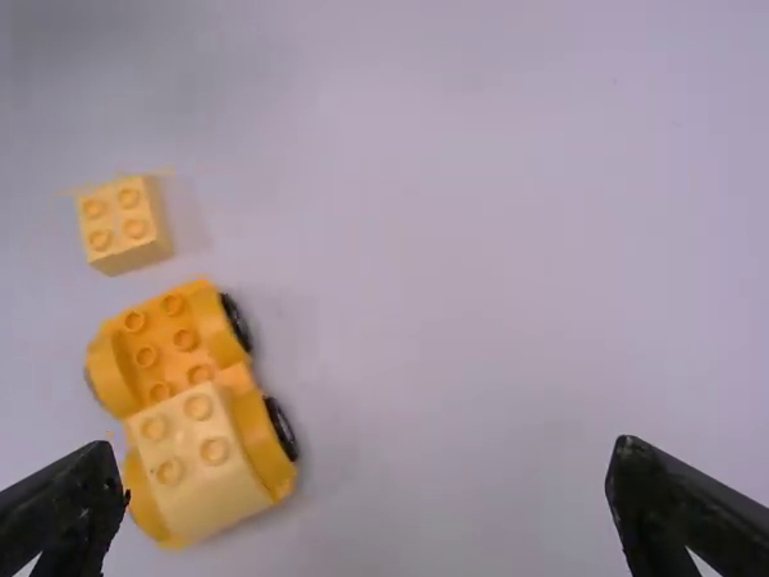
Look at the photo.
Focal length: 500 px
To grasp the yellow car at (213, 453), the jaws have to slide left.
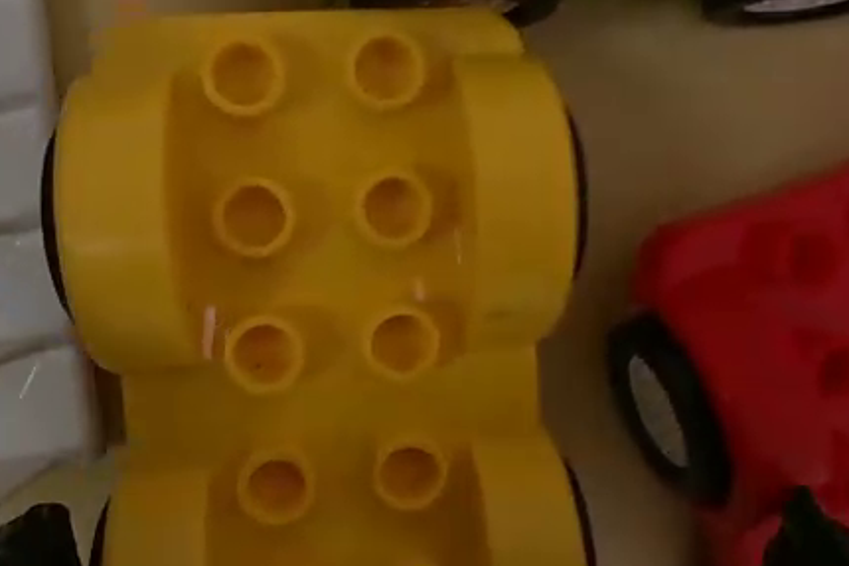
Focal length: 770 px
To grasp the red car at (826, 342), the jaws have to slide right.
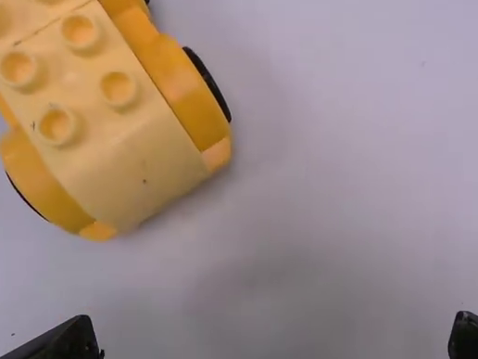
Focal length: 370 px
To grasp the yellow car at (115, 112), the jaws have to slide left.
